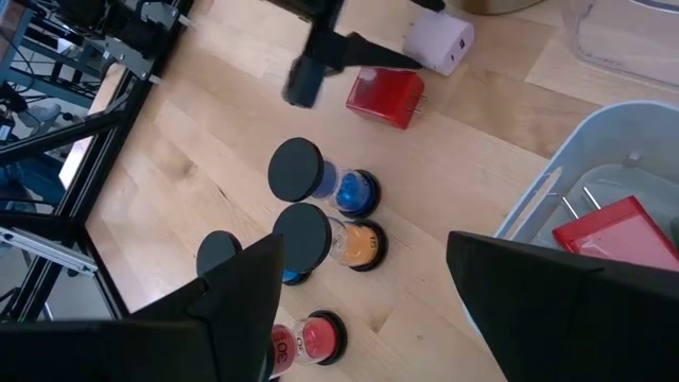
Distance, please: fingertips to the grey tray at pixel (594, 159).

18.8 centimeters.

